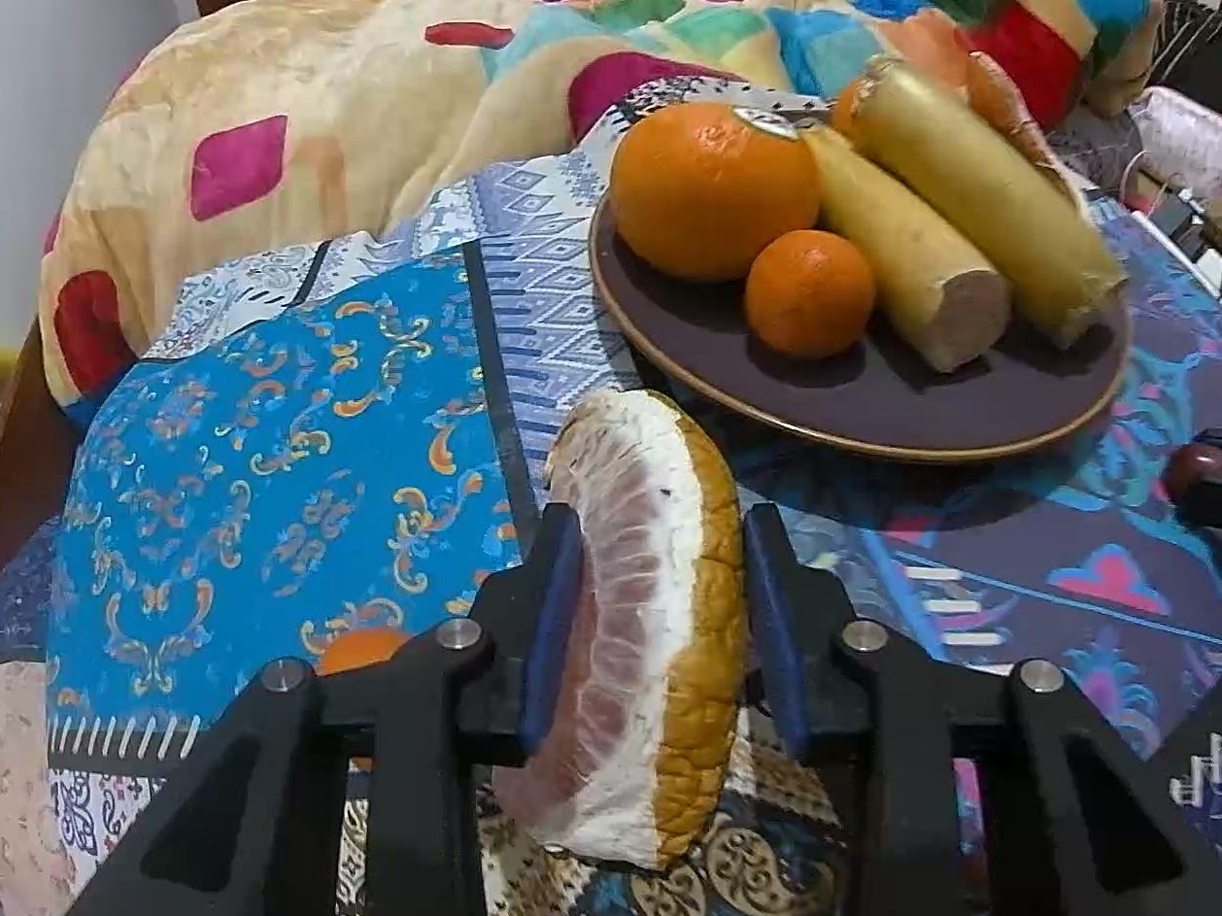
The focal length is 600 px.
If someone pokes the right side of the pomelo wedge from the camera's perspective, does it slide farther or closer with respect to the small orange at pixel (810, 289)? farther
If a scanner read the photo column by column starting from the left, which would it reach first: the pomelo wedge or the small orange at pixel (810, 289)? the pomelo wedge
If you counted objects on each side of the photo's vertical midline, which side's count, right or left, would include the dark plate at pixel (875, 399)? right
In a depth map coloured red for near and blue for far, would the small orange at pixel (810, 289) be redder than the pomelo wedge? no
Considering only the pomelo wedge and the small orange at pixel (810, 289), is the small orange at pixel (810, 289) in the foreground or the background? the background
